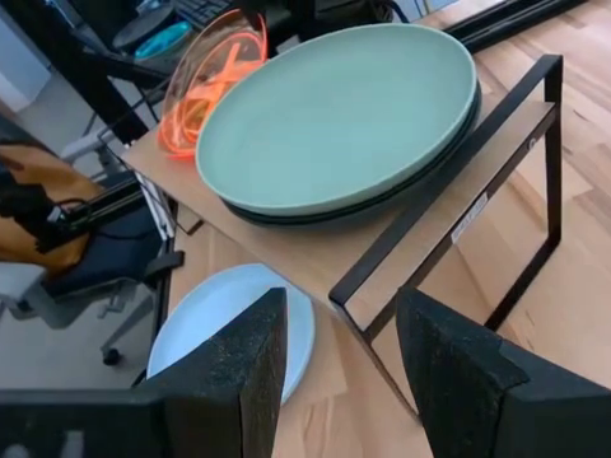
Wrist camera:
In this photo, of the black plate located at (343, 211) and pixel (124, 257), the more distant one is pixel (124, 257).
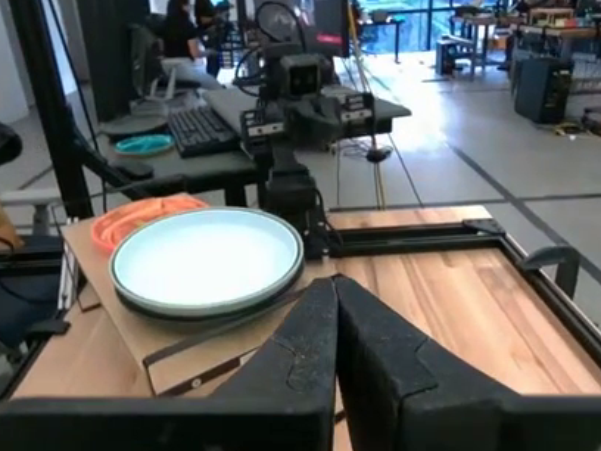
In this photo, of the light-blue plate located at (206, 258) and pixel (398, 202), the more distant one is pixel (398, 202).
